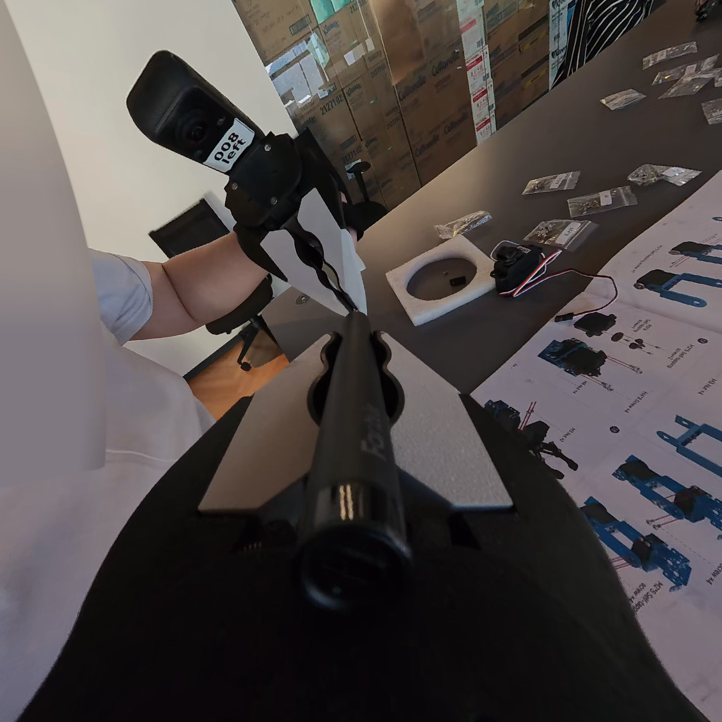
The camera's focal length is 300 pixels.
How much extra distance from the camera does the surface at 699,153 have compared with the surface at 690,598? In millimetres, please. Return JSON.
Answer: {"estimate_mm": 183}
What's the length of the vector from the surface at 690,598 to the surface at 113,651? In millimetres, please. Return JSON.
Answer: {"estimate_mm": 252}
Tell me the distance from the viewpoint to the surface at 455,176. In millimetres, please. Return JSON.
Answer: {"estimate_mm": 553}
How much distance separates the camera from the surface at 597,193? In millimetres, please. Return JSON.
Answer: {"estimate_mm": 367}
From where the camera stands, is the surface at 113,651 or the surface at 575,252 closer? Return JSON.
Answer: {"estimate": "surface at 113,651"}
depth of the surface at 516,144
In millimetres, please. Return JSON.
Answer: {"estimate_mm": 528}
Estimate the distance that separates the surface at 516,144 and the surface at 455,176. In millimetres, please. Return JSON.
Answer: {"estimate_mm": 108}
